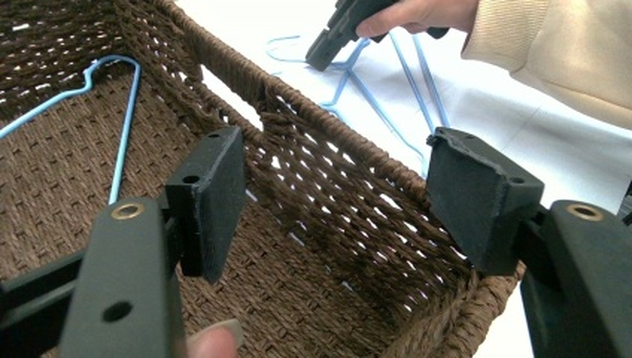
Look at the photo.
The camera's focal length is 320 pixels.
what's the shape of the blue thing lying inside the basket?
it's a thin wire bent into angled arms, like a clothes hanger.
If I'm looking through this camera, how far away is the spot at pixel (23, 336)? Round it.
Around 6 centimeters.
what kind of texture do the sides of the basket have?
they have a rough woven texture with small gaps between the strands.
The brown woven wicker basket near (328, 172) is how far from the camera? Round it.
Around 18 centimeters.
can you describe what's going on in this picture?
a gripper is positioned over the edge of a brown basket, with a light blue wire hanger lying inside it. beyond the basket, more blue hangers rest on a white surface, and a hand in a cream sleeve is holding a black device near them.
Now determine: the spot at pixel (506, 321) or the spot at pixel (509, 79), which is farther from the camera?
The spot at pixel (509, 79).
